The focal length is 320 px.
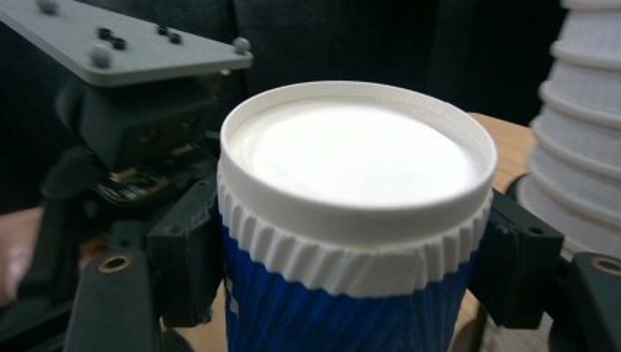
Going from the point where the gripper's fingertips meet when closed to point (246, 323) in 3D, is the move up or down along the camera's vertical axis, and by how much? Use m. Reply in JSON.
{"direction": "down", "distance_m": 0.027}

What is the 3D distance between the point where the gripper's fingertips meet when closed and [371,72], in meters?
1.317

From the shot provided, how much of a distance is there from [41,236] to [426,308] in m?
0.121

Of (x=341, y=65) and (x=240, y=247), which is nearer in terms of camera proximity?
(x=240, y=247)

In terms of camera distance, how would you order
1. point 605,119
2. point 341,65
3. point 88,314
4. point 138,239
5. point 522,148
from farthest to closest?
point 341,65 > point 522,148 > point 138,239 > point 605,119 > point 88,314

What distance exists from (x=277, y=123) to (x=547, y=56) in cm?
153.4

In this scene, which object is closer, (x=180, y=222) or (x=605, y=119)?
(x=180, y=222)

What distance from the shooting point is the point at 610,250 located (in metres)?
0.101

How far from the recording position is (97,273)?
6.1 centimetres

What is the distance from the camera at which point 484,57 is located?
4.503ft

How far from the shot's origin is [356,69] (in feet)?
4.257

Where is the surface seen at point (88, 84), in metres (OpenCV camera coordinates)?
(-0.072, -0.030, 0.103)

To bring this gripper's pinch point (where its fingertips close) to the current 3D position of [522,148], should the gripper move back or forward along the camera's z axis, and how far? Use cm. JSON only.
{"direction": "forward", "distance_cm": 36.4}

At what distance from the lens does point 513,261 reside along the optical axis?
7.1 centimetres

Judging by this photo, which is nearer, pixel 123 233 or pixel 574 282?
pixel 574 282

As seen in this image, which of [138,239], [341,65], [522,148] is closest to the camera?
[138,239]

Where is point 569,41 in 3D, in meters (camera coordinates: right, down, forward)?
(0.085, -0.044, 0.103)

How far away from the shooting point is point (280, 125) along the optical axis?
0.262 ft

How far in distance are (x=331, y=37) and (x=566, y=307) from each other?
1264 millimetres

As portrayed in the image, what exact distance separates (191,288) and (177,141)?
0.086 meters

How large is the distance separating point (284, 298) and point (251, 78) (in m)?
1.196

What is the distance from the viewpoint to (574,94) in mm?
102

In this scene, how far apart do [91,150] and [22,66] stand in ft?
3.498

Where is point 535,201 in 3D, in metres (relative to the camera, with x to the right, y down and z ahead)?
(0.089, 0.010, 0.125)

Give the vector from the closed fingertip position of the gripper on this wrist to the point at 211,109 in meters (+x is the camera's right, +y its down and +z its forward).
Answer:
(-0.051, -0.035, 0.023)

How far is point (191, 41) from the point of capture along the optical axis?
12.5 cm

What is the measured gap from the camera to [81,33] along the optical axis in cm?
10.5
